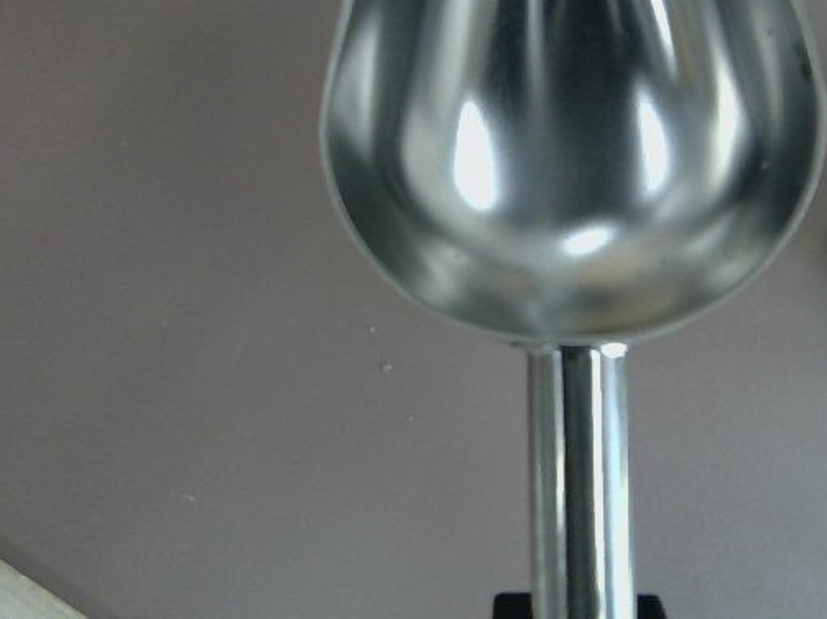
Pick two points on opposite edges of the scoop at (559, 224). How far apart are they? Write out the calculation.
True size: about 8.7 cm
Endpoints: (351, 224), (793, 224)
Size in pixels = 793 - 351 = 442 px
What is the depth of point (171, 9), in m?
0.346
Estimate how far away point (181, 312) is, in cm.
38.3
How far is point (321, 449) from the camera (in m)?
0.408
